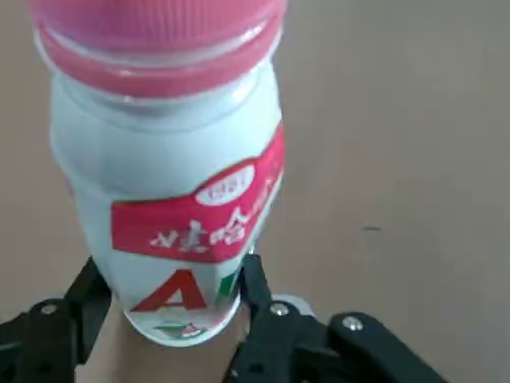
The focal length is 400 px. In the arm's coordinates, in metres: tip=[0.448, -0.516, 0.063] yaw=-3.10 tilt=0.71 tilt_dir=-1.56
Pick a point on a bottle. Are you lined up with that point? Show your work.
Bottle: at (176, 140)
Where the gripper would land if it went straight down: (177, 272)
Offset right in the picture ≈ 0.004 m
Offset up in the picture ≈ -0.004 m
Picture right, in the arm's axes = (cos(yaw), sin(yaw)) = (cos(-3.10), sin(-3.10)) = (-0.999, -0.042)
Picture up, in the arm's axes = (-sin(yaw), cos(yaw)) = (0.042, -0.999)
Move = offset right × picture right + offset up × picture up = 0.004 × (-0.999, -0.042) + (-0.004) × (0.042, -0.999) = (-0.004, 0.004) m
Target = tip + move = (0.448, -0.516) + (-0.004, 0.004) = (0.444, -0.512) m
Distance to move = √((-0.004)² + 0.004²) = 0.006 m
Lined up (within 0.02 m)? 0.006 < 0.02, so yes
